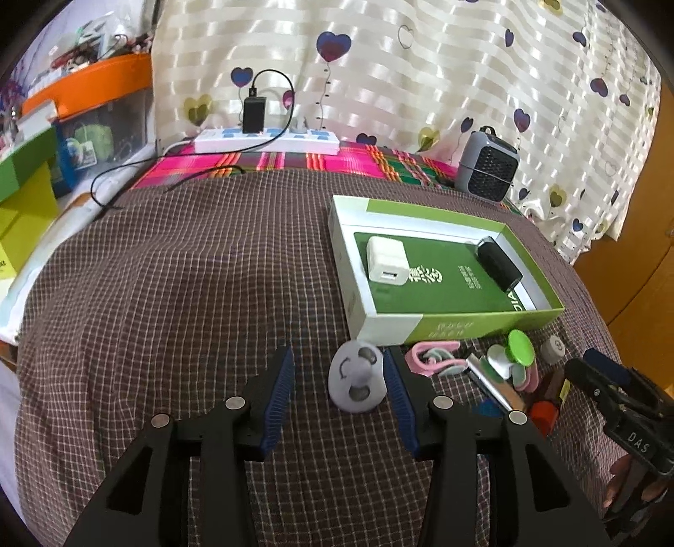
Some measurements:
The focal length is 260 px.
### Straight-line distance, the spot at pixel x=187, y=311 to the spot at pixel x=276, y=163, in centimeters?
About 27.8 cm

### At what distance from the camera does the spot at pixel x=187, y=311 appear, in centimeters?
About 16.5 cm

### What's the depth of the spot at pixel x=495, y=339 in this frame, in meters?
About 0.200 m

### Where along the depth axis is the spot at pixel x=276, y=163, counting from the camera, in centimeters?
About 35.3 cm

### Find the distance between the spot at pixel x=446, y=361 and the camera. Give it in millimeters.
About 158 mm

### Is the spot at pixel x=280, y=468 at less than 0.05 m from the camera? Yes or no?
No

